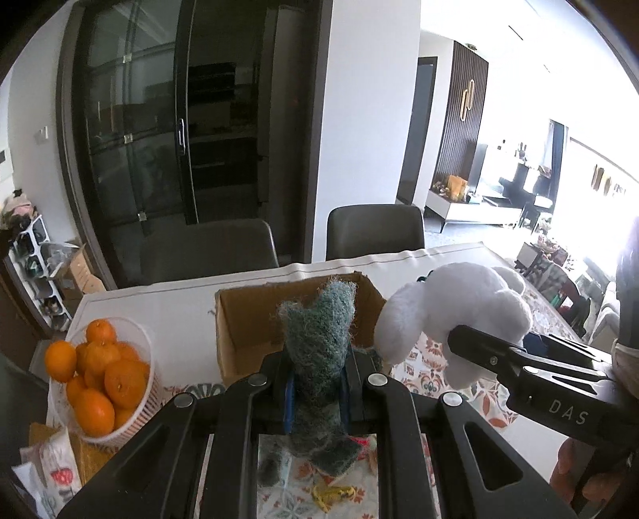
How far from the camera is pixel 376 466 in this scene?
0.27 metres

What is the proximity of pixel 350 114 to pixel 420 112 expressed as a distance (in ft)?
6.51

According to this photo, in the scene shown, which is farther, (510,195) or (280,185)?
(510,195)

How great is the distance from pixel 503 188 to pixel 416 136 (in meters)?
1.66

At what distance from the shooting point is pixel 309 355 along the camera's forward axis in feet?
0.28

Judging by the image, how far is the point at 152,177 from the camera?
43.65 inches

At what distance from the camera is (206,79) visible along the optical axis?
203.9cm

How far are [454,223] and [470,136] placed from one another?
1149 mm

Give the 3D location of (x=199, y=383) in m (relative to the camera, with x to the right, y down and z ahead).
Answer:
(-0.204, 0.195, 0.361)

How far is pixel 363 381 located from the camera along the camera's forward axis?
0.258 feet

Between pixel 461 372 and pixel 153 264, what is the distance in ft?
2.15

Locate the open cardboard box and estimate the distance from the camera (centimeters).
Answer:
(247, 319), 37.9 centimeters

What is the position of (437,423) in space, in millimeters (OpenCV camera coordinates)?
(39, 48, 60)

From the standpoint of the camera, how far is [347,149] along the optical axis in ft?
4.24

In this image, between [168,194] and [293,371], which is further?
[168,194]

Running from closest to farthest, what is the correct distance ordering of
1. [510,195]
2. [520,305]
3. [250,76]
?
[520,305] → [250,76] → [510,195]

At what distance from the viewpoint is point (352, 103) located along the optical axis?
44.15 inches

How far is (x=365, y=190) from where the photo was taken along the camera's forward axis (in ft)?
4.93
